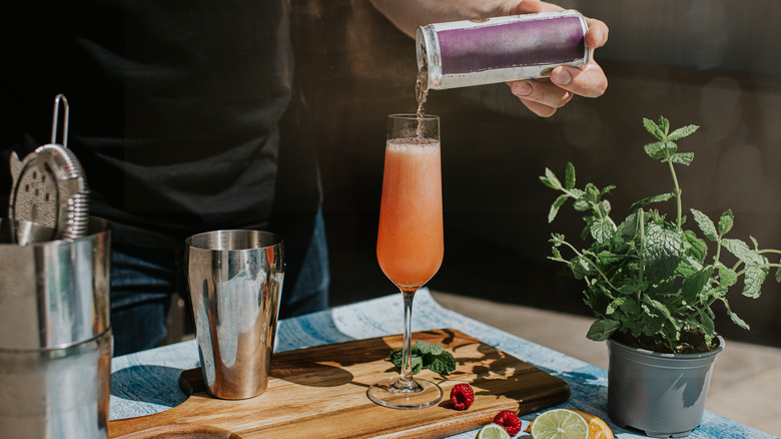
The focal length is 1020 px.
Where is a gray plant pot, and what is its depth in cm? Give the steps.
Pixel: (658, 389)
Edges: (608, 386), (707, 392)
Apparent size = √((707 − 608)² + (392 − 386)²) = 99 px
Actual size ≈ 8.0 cm
Distance from the camera = focal length × actual size ÷ apparent size = 1020 × 8.0 ÷ 99 = 82.4 cm
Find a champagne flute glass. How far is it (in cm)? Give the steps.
Pixel: (411, 239)
Edges: (405, 407), (415, 114)
Apparent size = √((415 − 405)² + (407 − 114)²) = 293 px
Actual size ≈ 25.9 cm
Distance from the camera = focal length × actual size ÷ apparent size = 1020 × 25.9 ÷ 293 = 90.2 cm
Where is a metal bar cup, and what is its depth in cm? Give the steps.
Pixel: (235, 307)
Edges: (233, 231), (235, 397)
Apparent size = √((235 − 233)² + (397 − 231)²) = 166 px
Actual size ≈ 13.8 cm
Distance from the camera = focal length × actual size ÷ apparent size = 1020 × 13.8 ÷ 166 = 84.8 cm
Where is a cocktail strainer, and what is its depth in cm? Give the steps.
Pixel: (50, 190)
Edges: (44, 241), (60, 94)
Apparent size = √((60 − 44)² + (241 − 94)²) = 148 px
Actual size ≈ 9.4 cm
Distance from the camera = focal length × actual size ÷ apparent size = 1020 × 9.4 ÷ 148 = 64.8 cm
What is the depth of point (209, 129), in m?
1.12
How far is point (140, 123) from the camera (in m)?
1.09
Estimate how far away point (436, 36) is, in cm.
81.8
